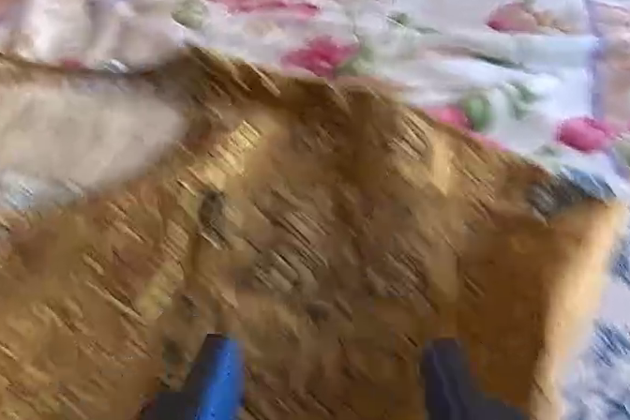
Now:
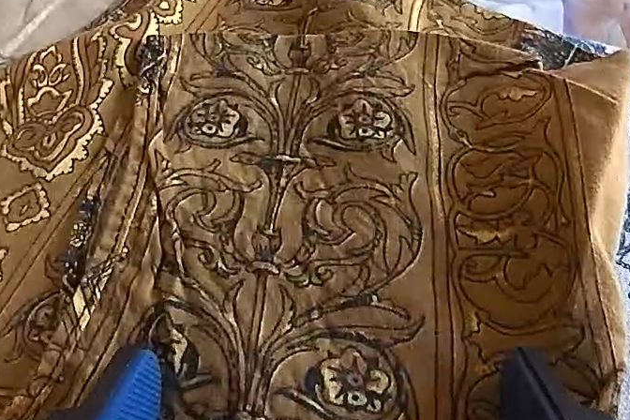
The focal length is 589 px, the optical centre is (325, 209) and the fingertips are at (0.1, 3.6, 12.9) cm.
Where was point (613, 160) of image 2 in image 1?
[600, 306]
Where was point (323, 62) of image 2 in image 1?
[364, 221]
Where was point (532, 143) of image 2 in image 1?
[532, 294]
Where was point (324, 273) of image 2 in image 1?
[357, 406]
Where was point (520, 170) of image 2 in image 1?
[522, 318]
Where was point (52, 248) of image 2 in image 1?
[145, 380]
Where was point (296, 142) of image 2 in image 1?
[339, 296]
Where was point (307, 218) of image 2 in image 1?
[345, 361]
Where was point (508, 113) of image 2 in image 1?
[515, 268]
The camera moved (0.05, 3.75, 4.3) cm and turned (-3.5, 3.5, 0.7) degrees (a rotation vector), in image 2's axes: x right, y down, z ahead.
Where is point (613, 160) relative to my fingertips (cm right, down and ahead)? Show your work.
Same point in image 1: (600, 306)
Lens distortion: too large to triangulate
Estimated depth: about 15.2 cm
Right of the camera: about 8.1 cm
Down from the camera: about -1.4 cm
From the fingertips = (right, down, depth) - fingertips = (8.1, -1.4, 15.2) - (0.1, 3.6, 12.9) = (8.0, -5.0, 2.3) cm
If I closed now, would that point be between the fingertips? no
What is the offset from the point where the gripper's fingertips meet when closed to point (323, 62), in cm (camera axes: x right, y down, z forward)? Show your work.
Same point in image 1: (364, 221)
Lens distortion: small
Without the rotation = (364, 221) rotated by (3.5, -3.5, -0.7) degrees = (328, 185)
Disparity in y = 185 - 62 = 123 px
Pixels from centre = 185 - 209 = -24 px
Depth = (focal length * move down - pixels from centre * move ahead) / disparity = (589 * 3.75 - (-24) * 4.3) / 123 = (2208.75 - (-103.2)) / 123 = 2311.95 / 123 = 18.8 cm
Right of the camera = (x - centre x) * depth / focal length = (323 - 325) * 18.8 / 589 = -0.1 cm
Down from the camera = (y - centre y) * depth / focal length = (62 - 209) * 18.8 / 589 = -4.7 cm
From the fingertips = (right, down, depth) - fingertips = (-0.1, -4.7, 18.8) - (0.1, 3.6, 12.9) = (-0.2, -8.3, 5.9) cm
If I closed now, would that point be between the fingertips? no
